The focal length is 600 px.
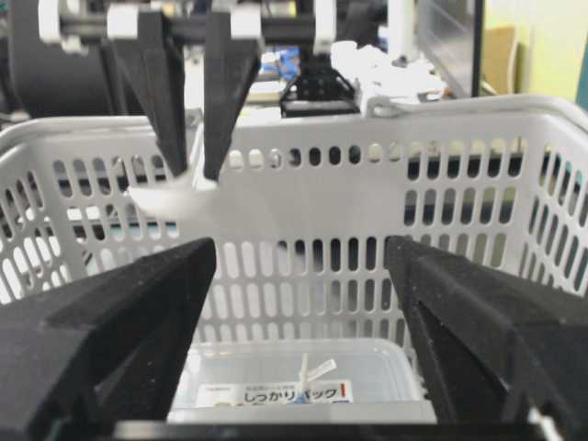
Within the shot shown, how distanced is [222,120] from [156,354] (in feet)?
0.449

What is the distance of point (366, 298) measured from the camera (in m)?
0.404

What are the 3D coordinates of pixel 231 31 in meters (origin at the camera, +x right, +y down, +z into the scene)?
(-0.024, -0.080, 0.241)

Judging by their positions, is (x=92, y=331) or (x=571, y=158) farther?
(x=571, y=158)

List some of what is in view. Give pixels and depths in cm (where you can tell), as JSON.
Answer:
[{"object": "spoon", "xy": [169, 198]}, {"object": "container", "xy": [299, 367], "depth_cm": 37.9}, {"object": "basket", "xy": [386, 138], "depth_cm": 35.1}]

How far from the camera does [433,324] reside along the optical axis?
0.419ft

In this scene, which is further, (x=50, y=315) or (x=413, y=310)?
(x=413, y=310)

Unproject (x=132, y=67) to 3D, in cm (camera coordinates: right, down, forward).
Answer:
(-6.6, -6.8, 25.2)

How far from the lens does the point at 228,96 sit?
0.241 meters

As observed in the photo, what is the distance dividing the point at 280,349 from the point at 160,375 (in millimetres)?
272

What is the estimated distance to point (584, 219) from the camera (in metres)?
0.298

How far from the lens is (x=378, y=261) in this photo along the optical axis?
15.34 inches

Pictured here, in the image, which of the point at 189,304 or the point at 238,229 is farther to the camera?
the point at 238,229

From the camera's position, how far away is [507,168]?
1.197 feet

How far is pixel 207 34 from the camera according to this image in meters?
0.243

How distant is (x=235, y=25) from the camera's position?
242 mm

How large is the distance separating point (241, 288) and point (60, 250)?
0.398 ft

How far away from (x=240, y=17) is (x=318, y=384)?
0.225m
